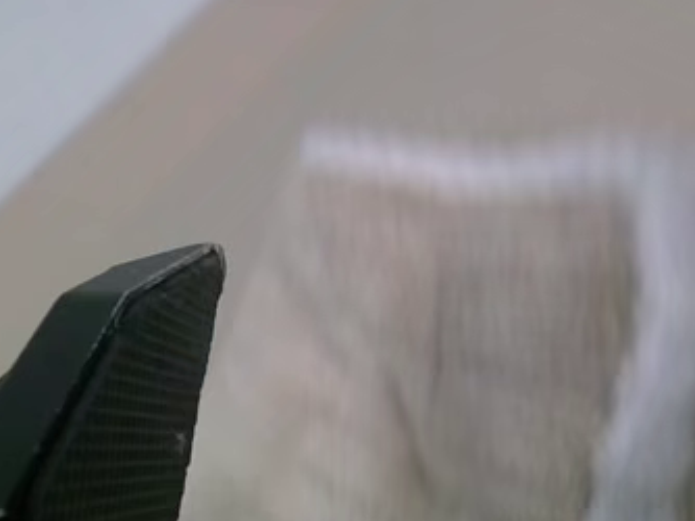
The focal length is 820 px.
Question: What's the camera's distance to pixel (175,442)? Roughly is fine.
Answer: It's roughly 9 centimeters from the lens.

Question: I want to know how far pixel (96,342) is from pixel (175,442). Roughly is fine.
Answer: Approximately 2 centimeters.

Question: Give me the range from the camera to pixel (150,309). Roughly is fine.
Answer: 8 centimeters.

Question: Find the distance between pixel (161,294) and the camera. Roughly is fine.
Answer: It's roughly 8 centimeters from the lens.

Question: Depth reading at pixel (13,397)? Roughly is fine.
Answer: About 7 centimeters.

